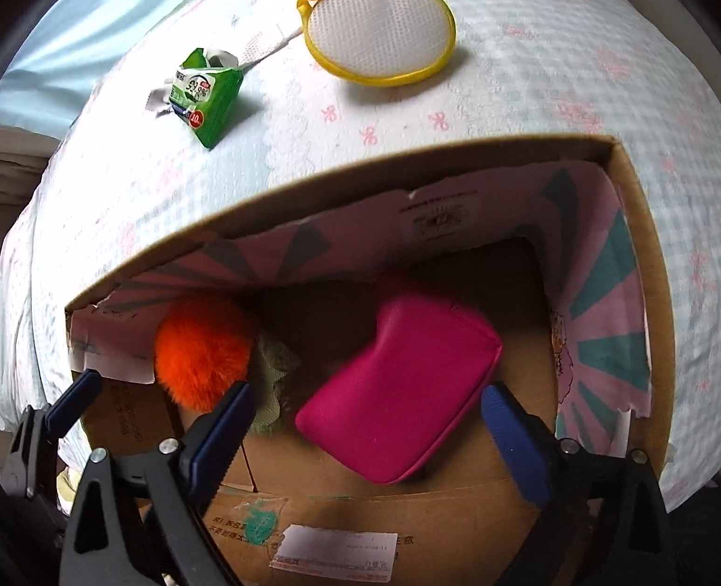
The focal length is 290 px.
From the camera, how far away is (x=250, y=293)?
16.9cm

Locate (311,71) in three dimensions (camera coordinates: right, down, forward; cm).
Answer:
(-4.2, -18.6, 18.5)

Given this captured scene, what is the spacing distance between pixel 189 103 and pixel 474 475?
36.0 centimetres

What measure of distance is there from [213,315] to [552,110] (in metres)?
0.26

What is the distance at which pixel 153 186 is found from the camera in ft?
0.75

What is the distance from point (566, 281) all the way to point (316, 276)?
12.2 centimetres

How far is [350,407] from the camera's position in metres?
0.12

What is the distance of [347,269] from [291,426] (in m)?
0.11

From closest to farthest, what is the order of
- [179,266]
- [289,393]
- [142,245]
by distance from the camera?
[179,266]
[289,393]
[142,245]

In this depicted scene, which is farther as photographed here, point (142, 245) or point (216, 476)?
point (142, 245)

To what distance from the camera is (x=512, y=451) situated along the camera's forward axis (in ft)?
0.25

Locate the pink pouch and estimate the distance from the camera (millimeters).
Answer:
(399, 394), 116 millimeters

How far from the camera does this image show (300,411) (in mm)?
136

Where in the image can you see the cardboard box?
[632,230]

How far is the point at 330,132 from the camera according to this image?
180mm

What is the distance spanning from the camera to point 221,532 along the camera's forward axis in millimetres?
117

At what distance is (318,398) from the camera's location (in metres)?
0.13

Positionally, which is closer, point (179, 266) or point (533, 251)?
point (179, 266)

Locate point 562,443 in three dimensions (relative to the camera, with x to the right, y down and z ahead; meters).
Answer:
(0.063, 0.046, 0.063)
